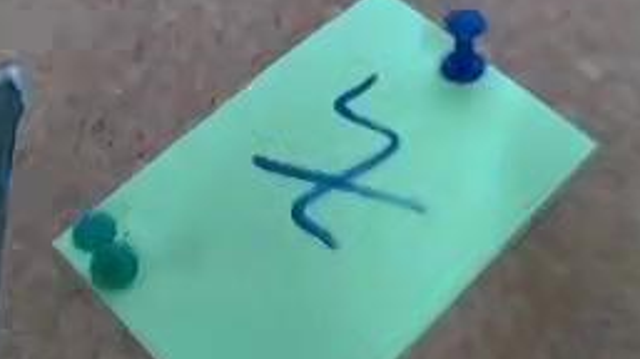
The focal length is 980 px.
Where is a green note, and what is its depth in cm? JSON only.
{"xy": [242, 300], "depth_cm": 15.1}
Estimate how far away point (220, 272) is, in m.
0.154
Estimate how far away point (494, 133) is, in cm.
16.7
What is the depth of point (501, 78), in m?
0.174
